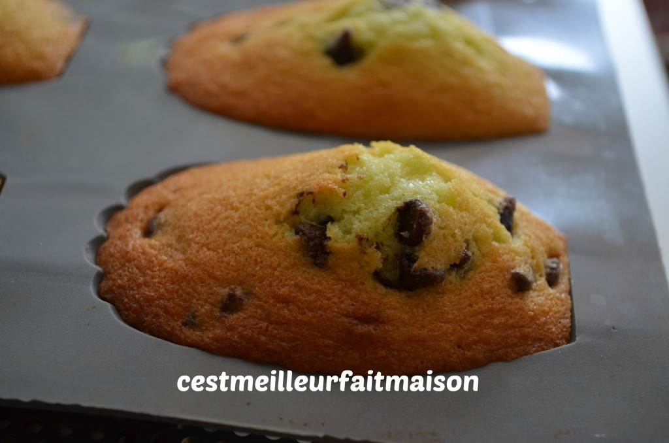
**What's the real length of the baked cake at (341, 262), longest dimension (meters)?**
The longest side of the baked cake at (341, 262) is approximately 0.075 meters.

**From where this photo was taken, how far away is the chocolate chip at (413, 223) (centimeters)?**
The camera is separated from the chocolate chip at (413, 223) by 15.3 centimeters.

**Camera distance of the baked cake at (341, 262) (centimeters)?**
The depth of the baked cake at (341, 262) is 15.6 centimeters.

